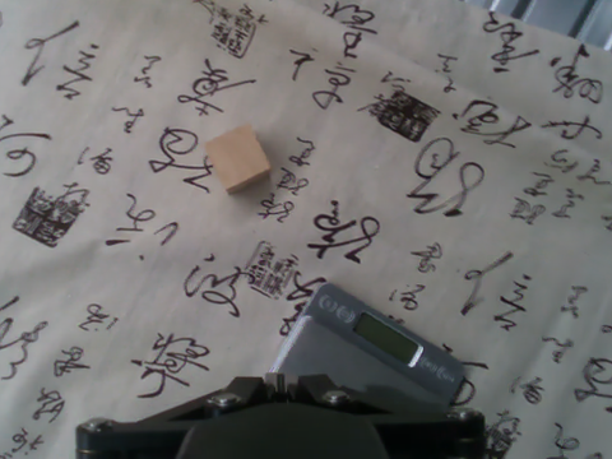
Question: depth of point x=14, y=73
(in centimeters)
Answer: Roughly 34.9 centimeters.

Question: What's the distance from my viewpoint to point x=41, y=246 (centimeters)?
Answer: Roughly 34.6 centimeters.

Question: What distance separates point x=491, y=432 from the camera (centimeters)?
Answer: Roughly 37.1 centimeters.

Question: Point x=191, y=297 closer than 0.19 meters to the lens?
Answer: No.

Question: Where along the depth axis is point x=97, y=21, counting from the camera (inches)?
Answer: Roughly 13.9 inches.

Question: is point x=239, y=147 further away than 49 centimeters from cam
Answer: No.

